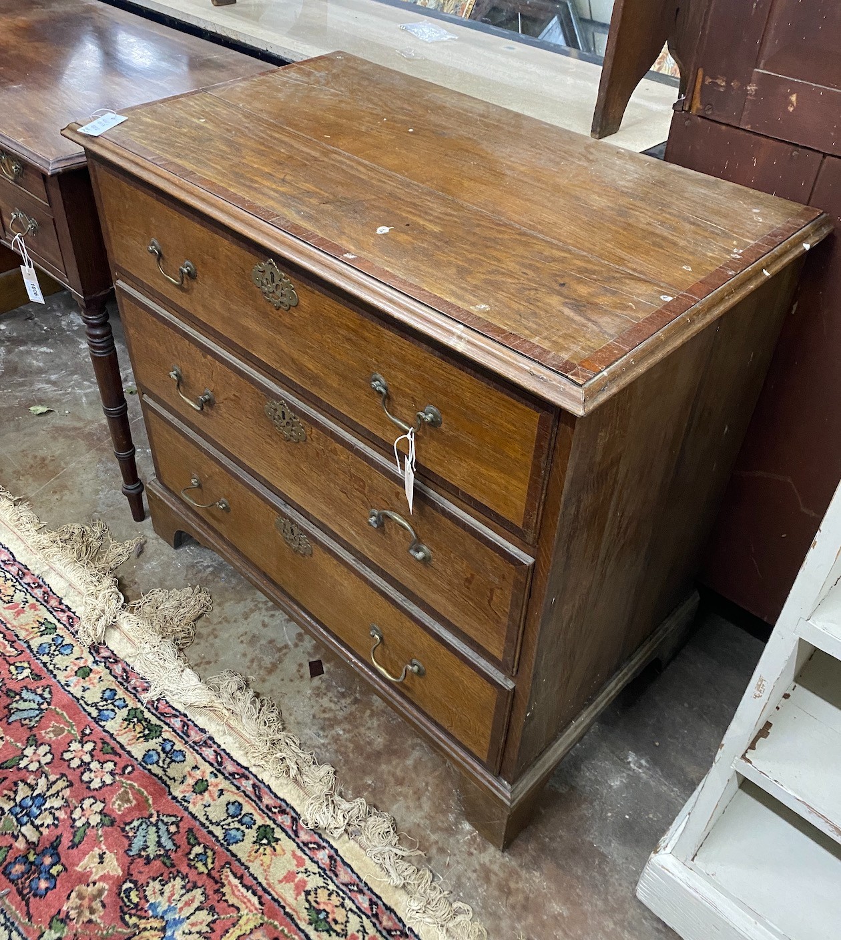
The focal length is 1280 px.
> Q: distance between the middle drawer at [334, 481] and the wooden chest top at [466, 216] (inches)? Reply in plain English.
The Euclidean distance from the middle drawer at [334, 481] to the wooden chest top at [466, 216] measures 17.1in.
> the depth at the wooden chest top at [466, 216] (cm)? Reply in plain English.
From where the picture was taken, the wooden chest top at [466, 216] is about 167.4cm away.
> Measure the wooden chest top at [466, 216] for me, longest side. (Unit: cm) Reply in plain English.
Measured along its longest side, the wooden chest top at [466, 216] is about 92.6cm.
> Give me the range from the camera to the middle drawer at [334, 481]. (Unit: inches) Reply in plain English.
The middle drawer at [334, 481] has a depth from the camera of 73.2in.
